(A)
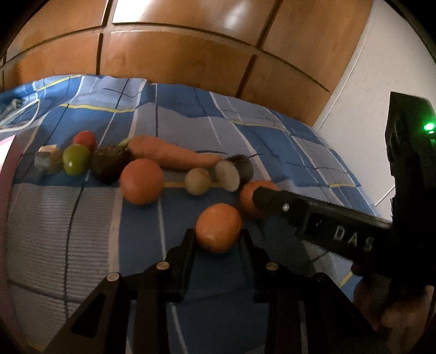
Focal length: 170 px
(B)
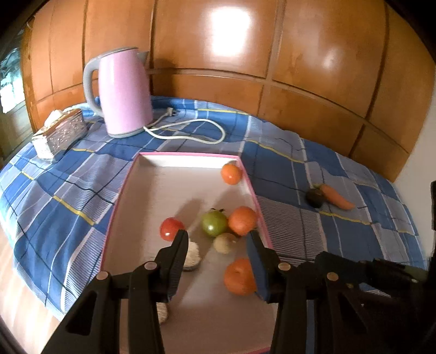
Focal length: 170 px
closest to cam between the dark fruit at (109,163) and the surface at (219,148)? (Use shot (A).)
the dark fruit at (109,163)
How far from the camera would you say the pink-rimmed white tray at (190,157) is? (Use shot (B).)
0.290 m
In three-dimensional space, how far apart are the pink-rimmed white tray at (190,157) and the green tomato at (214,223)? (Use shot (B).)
0.141 m
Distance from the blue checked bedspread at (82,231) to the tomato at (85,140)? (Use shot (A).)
0.101 m
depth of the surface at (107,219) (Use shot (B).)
0.205 m
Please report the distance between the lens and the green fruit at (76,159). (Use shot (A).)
0.116 m
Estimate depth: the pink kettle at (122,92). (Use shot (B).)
0.307 m
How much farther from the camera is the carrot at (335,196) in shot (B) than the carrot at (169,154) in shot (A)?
0.115 m
